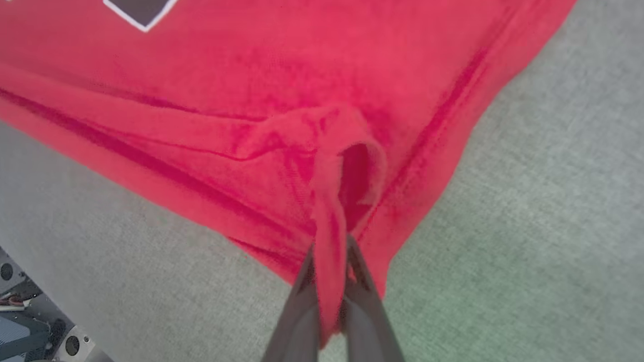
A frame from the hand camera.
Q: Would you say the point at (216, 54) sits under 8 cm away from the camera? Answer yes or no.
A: no
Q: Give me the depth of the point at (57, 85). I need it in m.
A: Approximately 0.151 m.
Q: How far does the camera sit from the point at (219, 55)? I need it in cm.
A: 13.6 cm or so.
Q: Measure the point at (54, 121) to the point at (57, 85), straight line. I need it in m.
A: My estimate is 0.018 m.
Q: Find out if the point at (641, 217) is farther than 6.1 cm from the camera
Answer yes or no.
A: yes
